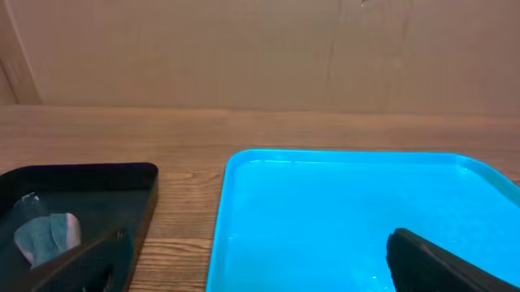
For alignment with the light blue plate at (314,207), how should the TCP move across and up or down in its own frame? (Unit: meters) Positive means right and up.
[0.068, -0.144]
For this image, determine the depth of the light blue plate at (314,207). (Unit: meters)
0.334
